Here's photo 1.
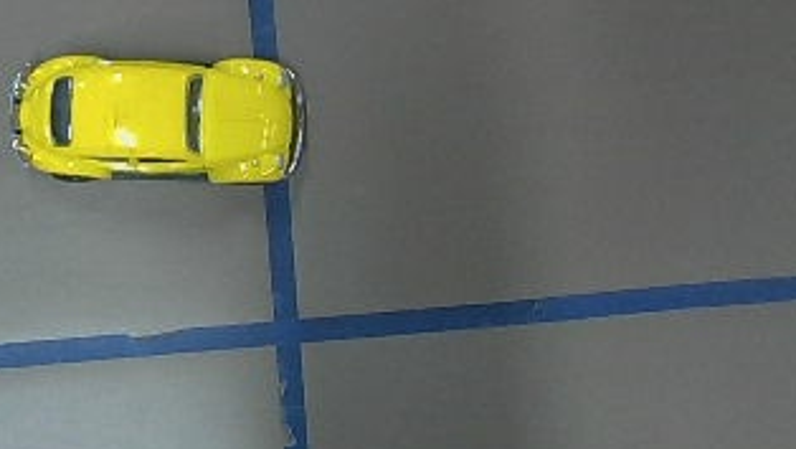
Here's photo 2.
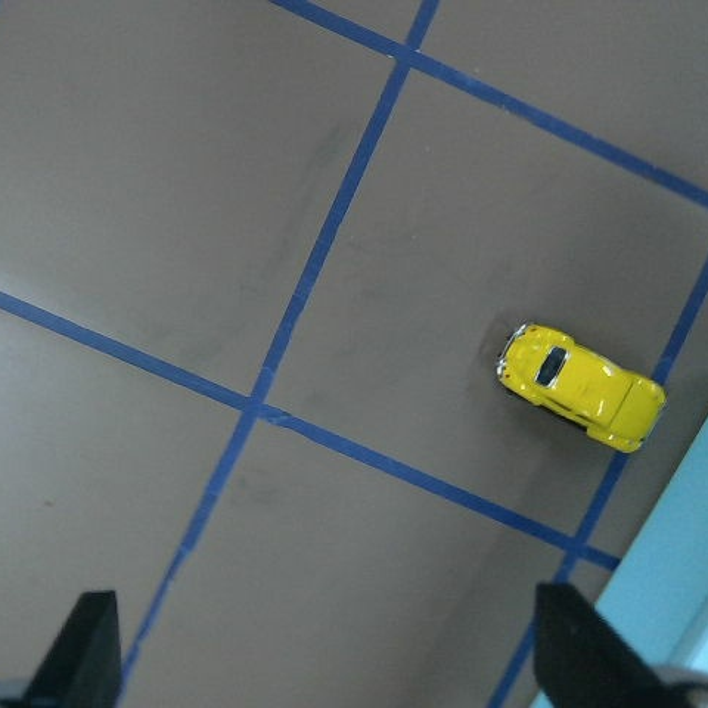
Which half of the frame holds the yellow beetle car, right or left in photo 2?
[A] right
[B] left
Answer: A
